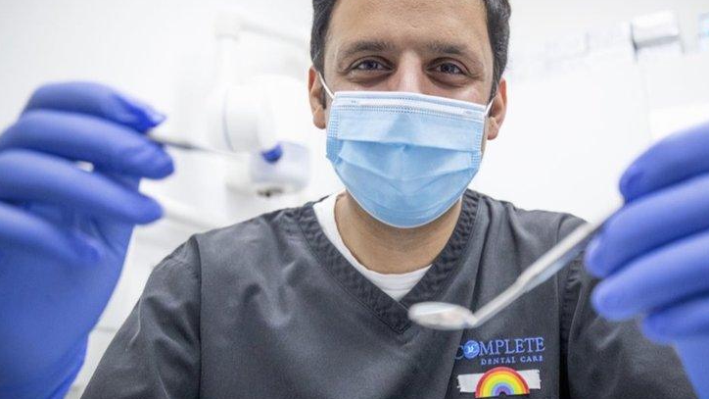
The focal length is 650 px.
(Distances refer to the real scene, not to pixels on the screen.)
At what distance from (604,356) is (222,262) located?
2.20 feet

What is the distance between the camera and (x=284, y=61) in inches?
90.4

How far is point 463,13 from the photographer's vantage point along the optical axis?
1171mm

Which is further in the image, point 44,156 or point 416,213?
point 416,213

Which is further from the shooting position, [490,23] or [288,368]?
[490,23]

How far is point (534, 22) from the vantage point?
2.90 meters

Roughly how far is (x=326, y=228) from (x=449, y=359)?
13.2 inches

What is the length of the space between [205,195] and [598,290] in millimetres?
1437

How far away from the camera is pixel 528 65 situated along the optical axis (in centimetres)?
268

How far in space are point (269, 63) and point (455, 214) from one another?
1217mm

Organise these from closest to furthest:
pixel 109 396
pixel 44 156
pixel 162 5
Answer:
1. pixel 44 156
2. pixel 109 396
3. pixel 162 5

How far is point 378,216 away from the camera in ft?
3.55

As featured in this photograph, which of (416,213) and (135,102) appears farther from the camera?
(416,213)

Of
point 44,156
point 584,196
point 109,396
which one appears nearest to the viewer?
point 44,156

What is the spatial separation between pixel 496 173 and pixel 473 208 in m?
1.30

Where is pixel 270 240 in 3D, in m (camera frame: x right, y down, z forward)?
(-0.16, 0.08, 1.23)

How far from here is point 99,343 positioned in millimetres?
1440

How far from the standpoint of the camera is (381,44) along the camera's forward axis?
1117 millimetres

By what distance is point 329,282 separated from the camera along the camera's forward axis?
1.14 metres

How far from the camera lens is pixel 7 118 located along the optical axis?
4.33ft

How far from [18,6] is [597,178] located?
6.06 feet

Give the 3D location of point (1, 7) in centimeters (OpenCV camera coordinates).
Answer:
(-70, -38, 133)

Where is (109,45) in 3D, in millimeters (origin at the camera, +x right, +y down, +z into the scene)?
(-587, -370, 1591)
